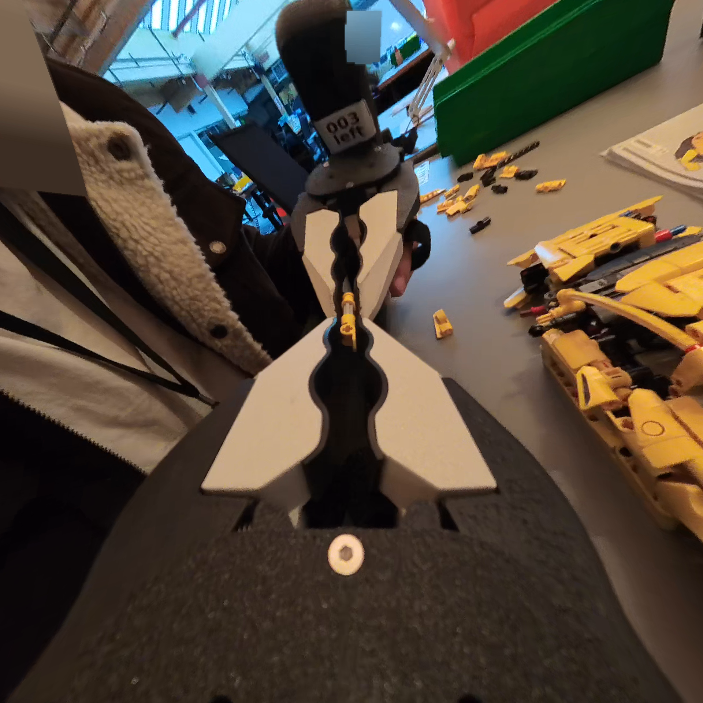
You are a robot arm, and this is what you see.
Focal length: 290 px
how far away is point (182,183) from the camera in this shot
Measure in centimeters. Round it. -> Around 29 cm
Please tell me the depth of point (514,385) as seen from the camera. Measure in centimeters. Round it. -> Around 20 cm
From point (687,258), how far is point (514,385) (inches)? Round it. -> Around 4 in
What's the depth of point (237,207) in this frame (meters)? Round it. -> Around 0.31 m
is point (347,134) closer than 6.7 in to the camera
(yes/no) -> No
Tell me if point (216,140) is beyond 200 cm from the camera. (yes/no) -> No
